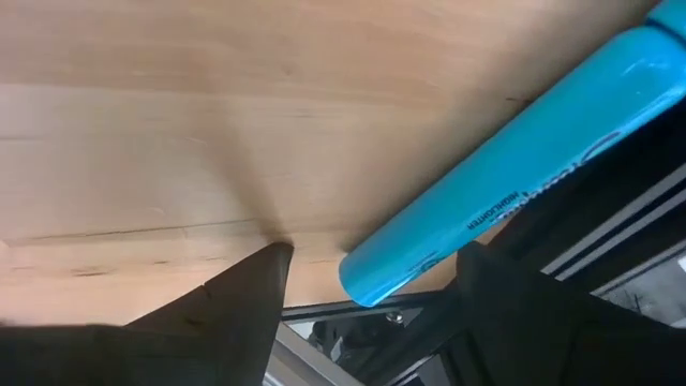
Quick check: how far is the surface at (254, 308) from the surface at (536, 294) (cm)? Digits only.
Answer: 5.9
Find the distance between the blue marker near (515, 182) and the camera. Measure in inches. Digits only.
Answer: 3.3
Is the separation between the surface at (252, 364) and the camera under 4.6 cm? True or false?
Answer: false
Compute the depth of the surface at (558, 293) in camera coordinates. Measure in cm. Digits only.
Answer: 6.9
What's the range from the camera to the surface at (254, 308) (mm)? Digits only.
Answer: 75
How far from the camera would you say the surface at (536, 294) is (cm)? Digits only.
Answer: 7.1
